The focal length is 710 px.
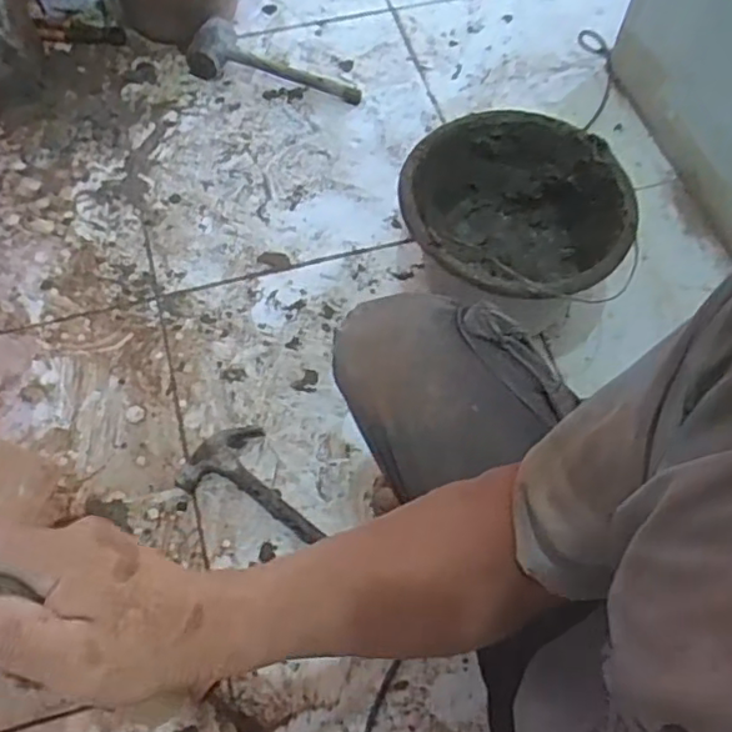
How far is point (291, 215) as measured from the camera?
3.558 ft

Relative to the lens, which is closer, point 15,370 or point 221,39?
point 15,370

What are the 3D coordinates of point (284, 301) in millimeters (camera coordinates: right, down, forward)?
(-116, -91, 1007)

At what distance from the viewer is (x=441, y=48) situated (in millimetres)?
1219

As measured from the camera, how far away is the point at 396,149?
1138 millimetres

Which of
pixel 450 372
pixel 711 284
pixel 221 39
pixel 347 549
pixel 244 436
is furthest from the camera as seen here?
pixel 221 39

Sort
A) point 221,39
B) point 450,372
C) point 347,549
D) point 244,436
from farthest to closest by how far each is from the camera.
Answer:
point 221,39
point 244,436
point 450,372
point 347,549

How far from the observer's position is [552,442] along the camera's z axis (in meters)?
0.381

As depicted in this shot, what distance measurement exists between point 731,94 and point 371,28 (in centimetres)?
60.0

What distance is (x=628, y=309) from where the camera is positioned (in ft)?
3.260

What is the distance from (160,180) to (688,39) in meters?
0.812

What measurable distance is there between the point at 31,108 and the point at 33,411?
21.64 inches

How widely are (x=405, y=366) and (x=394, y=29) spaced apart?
0.959 metres

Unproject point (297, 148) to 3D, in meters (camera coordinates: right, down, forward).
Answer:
(-0.109, -0.351, 1.146)

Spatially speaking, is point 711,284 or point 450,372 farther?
point 711,284

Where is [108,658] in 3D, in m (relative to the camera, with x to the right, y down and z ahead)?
(-0.102, 0.116, 0.283)

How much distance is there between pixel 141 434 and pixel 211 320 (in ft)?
0.607

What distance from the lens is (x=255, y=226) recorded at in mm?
1070

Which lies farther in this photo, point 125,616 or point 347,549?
point 347,549

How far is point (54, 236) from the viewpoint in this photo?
106.2 cm

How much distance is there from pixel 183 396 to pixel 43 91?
0.602 meters

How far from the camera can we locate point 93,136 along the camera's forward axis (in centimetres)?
115.3

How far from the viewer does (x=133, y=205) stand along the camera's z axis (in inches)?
42.77
